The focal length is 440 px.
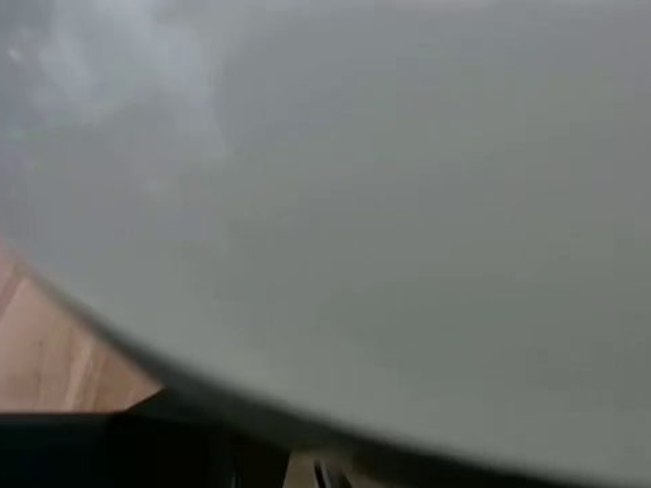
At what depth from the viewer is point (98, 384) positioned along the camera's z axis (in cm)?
20.0

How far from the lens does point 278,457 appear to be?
0.261 feet

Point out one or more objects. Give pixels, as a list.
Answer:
- bulb [393,204]

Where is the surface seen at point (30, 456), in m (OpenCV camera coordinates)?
(-0.023, 0.017, 0.036)

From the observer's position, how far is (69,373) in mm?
205

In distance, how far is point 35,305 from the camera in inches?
9.26

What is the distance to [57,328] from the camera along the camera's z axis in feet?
0.735

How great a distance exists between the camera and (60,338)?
22.0cm

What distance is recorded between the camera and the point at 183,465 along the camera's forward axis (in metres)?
0.045

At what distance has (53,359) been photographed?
0.689 feet

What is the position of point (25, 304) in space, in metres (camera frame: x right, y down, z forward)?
(-0.155, 0.031, 0.236)
